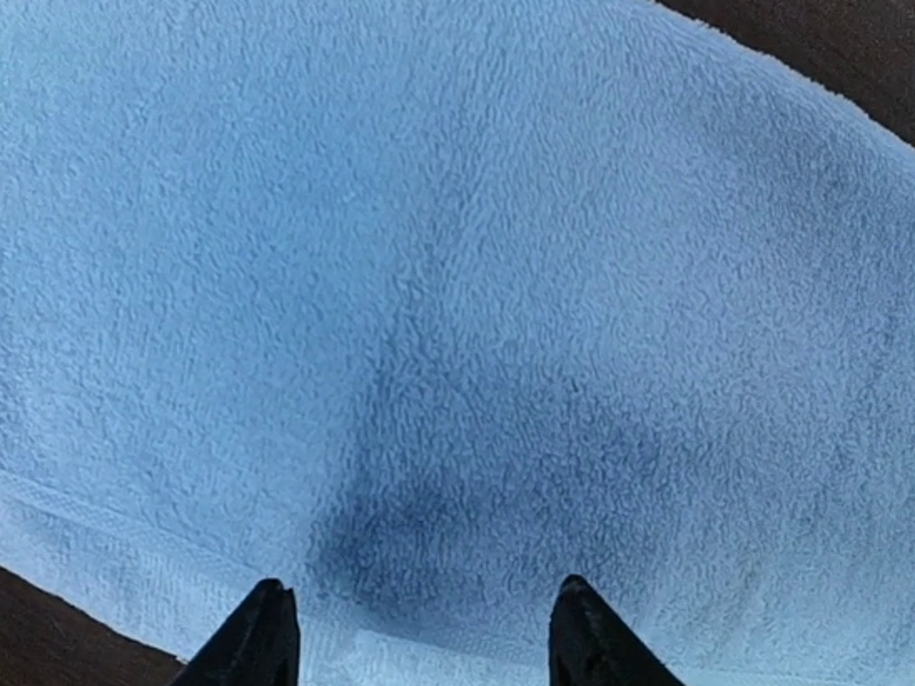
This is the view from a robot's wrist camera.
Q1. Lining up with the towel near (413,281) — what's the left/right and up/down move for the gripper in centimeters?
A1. left: 0.2 / up: 4.5

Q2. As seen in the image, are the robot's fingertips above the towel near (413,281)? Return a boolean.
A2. False

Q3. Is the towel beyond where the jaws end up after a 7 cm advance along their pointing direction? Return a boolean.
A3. False

